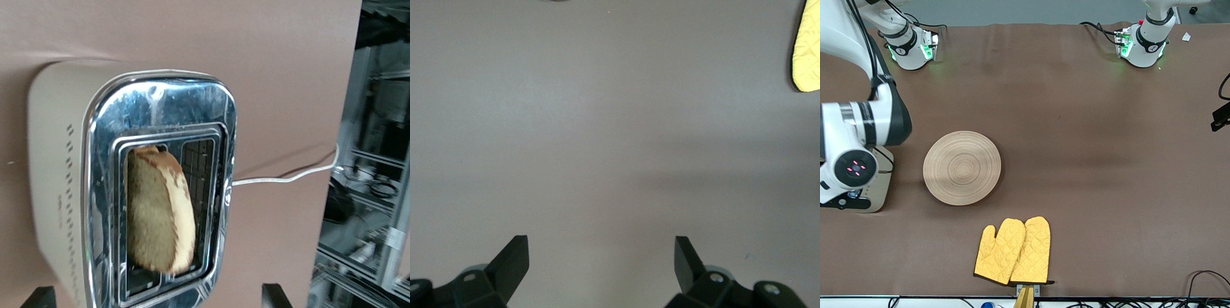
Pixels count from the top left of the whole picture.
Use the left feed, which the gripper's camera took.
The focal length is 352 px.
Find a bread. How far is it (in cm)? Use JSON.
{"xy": [158, 212], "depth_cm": 27.5}
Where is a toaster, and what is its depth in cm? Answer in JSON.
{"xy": [59, 181], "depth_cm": 30.2}
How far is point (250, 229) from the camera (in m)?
0.698
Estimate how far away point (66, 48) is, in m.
0.392
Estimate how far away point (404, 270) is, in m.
1.485
